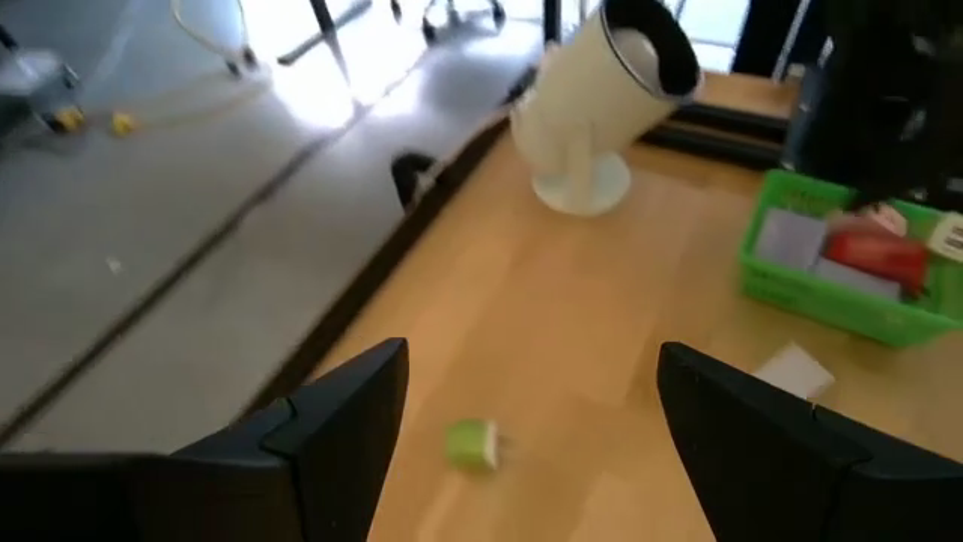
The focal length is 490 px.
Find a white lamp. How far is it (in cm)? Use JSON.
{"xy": [620, 76], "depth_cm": 36.4}
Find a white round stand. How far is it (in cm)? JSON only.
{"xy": [610, 170], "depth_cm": 52.0}
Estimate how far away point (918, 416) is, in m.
0.35
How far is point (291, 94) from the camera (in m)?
2.37
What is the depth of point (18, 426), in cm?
137.3
